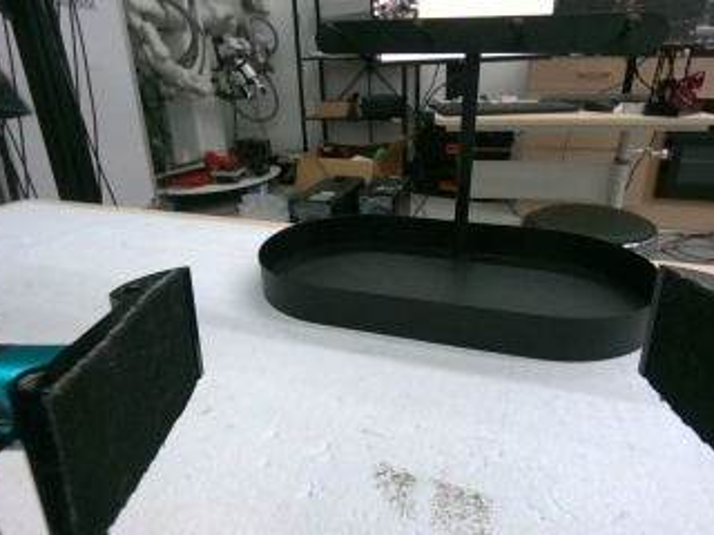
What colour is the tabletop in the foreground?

The tabletop is white.

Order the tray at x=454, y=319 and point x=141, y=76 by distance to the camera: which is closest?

The tray at x=454, y=319 is the nearer one.

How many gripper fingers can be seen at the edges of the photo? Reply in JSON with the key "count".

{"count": 2}

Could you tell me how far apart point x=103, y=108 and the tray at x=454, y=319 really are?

They're about 8 feet apart.

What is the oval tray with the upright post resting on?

The oval tray is resting on the table.

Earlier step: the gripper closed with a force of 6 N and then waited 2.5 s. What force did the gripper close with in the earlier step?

The gripper closed with a force of 6 N.

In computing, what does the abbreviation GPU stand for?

Graphics processing unit

